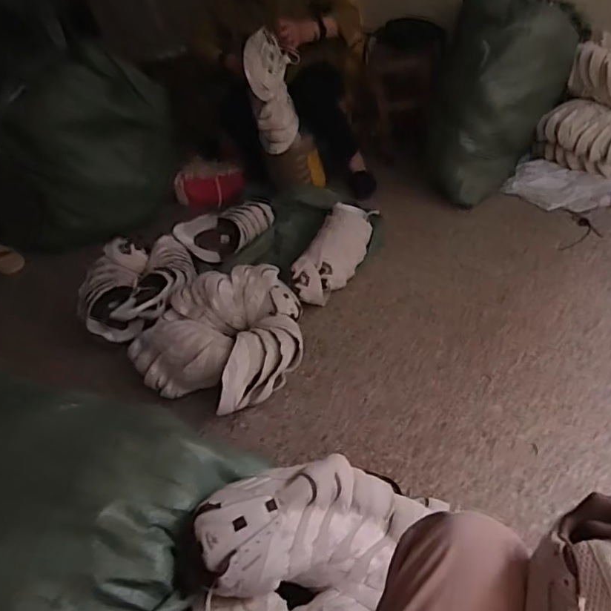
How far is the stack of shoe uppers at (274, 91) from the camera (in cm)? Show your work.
Endpoints: (260, 28), (284, 152)
Real size ≈ 41.0 cm
Apparent size = √((284 - 260)² + (152 - 28)²) = 126 px
Focal length ≈ 530 px
Distance = focal length · real size / apparent size = 530 · 41.0 / 126 = 172.5 cm
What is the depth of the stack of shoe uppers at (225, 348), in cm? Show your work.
Endpoints: (127, 351), (303, 351)
Real size ≈ 42.9 cm
Apparent size = 303 - 127 = 176 px
Distance = focal length · real size / apparent size = 530 · 42.9 / 176 = 129.2 cm
